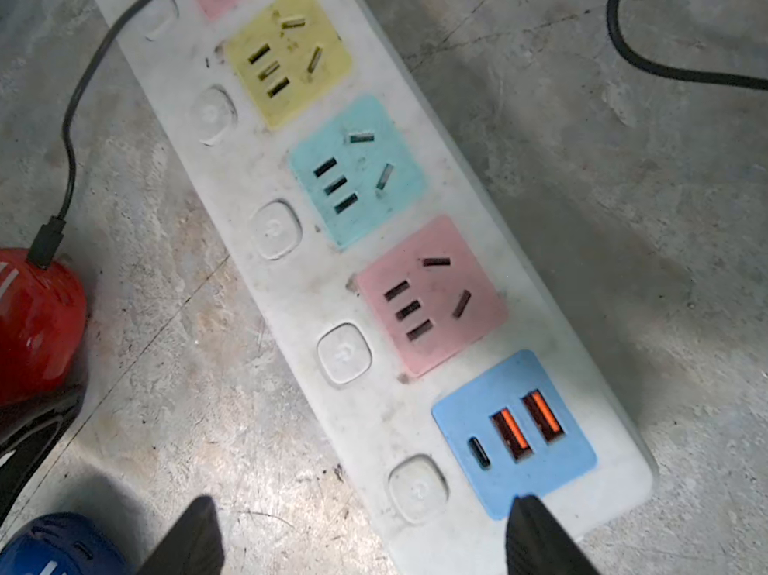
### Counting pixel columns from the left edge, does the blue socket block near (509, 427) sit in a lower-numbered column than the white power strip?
no

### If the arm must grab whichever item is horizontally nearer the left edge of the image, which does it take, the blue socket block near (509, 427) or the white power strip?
the white power strip

